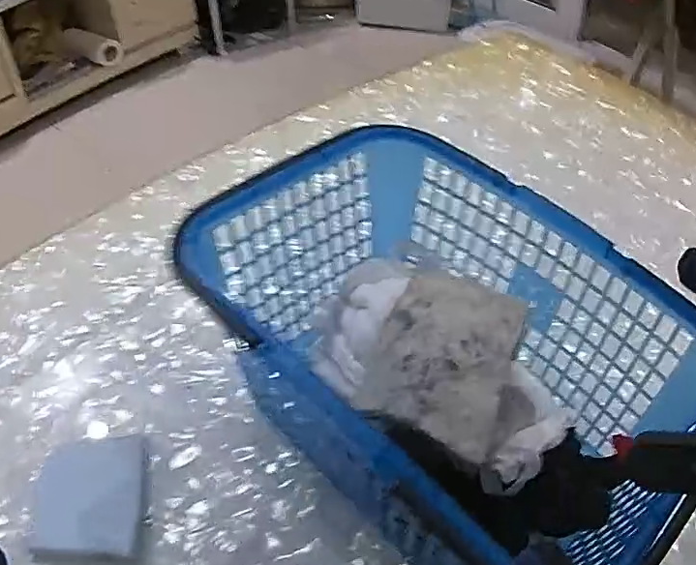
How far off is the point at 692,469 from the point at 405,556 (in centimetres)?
20.6

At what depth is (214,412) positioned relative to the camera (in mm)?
364

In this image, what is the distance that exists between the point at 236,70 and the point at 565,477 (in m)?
1.593

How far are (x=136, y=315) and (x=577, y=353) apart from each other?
11.97 inches

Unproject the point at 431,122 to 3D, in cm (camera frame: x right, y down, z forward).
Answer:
(9.1, -17.0, 61.1)

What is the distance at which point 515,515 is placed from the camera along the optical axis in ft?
0.818

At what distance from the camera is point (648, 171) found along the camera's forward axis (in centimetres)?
57.9

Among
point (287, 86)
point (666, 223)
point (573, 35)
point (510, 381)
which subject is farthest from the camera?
point (573, 35)

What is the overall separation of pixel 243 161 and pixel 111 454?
320 millimetres

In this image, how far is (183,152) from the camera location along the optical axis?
1.329 m

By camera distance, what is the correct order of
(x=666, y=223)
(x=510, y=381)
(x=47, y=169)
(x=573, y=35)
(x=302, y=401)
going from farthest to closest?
1. (x=573, y=35)
2. (x=47, y=169)
3. (x=666, y=223)
4. (x=510, y=381)
5. (x=302, y=401)

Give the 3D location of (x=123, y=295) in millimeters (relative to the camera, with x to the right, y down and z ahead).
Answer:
(-172, 8, 434)

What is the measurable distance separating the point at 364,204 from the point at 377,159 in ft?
0.101

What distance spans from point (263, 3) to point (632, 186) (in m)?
1.582

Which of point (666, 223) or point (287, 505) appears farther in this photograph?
point (666, 223)

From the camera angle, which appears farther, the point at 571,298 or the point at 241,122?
the point at 241,122

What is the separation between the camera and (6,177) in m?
1.279

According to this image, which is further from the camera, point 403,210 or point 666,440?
point 403,210

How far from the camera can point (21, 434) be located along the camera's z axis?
0.344 meters

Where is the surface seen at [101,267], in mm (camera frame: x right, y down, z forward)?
(-199, -16, 455)

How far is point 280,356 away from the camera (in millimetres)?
237

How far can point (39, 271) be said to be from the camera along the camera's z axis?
0.454 metres

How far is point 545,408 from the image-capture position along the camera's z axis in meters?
0.282
